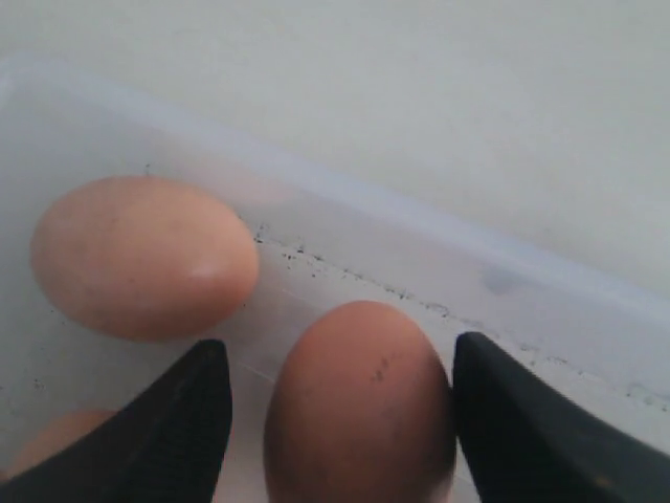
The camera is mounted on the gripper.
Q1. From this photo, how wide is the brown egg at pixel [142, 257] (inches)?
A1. 2.2

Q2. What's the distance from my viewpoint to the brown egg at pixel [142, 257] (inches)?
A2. 4.8

